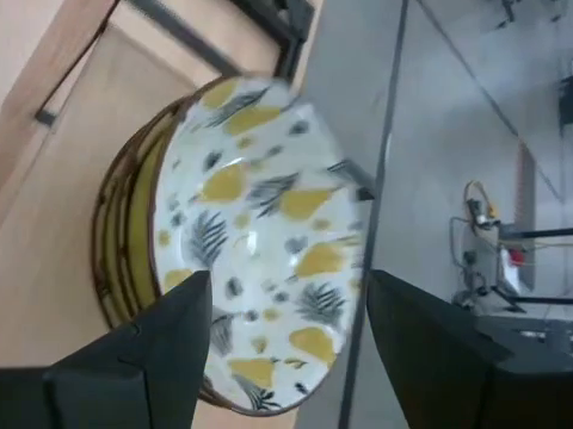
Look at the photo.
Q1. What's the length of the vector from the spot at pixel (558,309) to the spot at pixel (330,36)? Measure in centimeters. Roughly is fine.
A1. 232 centimeters

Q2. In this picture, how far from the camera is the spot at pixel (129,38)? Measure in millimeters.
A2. 197 millimeters

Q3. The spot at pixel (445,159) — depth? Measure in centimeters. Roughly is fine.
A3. 274 centimeters

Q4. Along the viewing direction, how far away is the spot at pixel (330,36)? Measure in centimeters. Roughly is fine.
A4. 200 centimeters

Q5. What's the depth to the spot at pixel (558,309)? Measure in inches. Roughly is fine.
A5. 107 inches

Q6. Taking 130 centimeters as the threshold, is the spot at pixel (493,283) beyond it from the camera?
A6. yep

